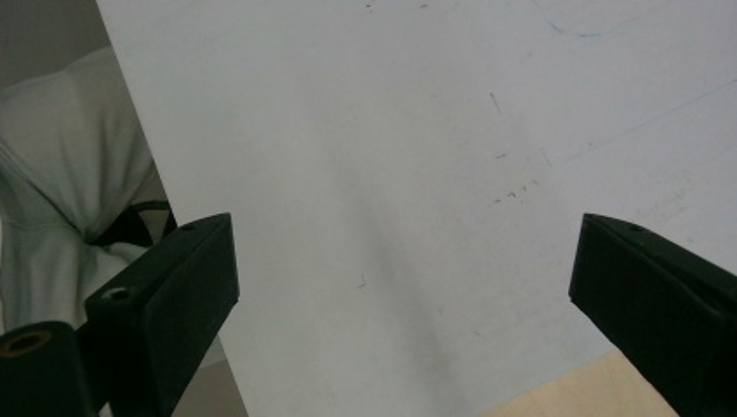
<question>What distance is the spot at pixel (543, 145) from the camera at?</question>
<answer>26.0 cm</answer>
<question>Is the distance from the camera to the spot at pixel (508, 37) smaller than the distance from the camera to the spot at pixel (621, 317)?</question>
<answer>no</answer>
<question>I want to know how far the spot at pixel (284, 153) is from the camera.</question>
<answer>26.5 cm</answer>
<question>I want to know how far the spot at pixel (638, 261) is from the camera.</question>
<answer>7.4 cm</answer>
<question>How far does the spot at pixel (501, 212) lie from the point of view of this shot?</question>
<answer>25.4 cm</answer>
<question>From where this photo was taken, how far away is the spot at pixel (659, 374)?</question>
<answer>7.0 cm</answer>
<question>Find the distance between the spot at pixel (621, 317) and the spot at pixel (638, 261).</question>
<answer>1.4 cm</answer>
